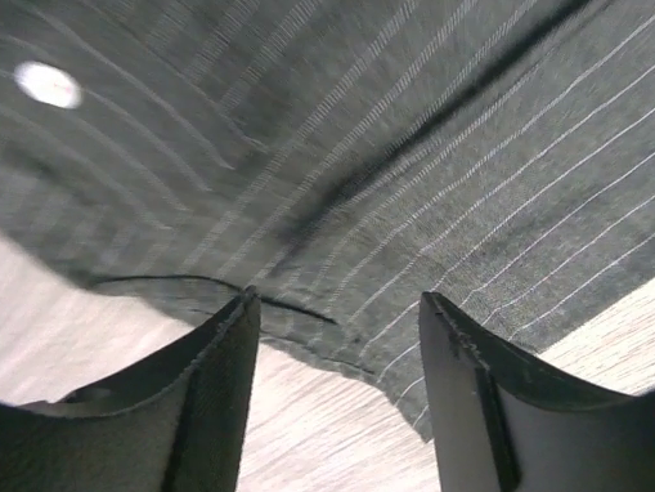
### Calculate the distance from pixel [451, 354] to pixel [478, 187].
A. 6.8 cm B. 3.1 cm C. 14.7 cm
A

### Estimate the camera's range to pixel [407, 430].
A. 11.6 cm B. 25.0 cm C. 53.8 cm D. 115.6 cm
B

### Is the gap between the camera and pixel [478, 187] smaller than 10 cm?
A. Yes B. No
B

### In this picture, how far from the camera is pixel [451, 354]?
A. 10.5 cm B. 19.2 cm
A

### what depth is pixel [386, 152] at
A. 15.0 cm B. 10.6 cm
A

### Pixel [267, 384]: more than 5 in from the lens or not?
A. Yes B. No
A

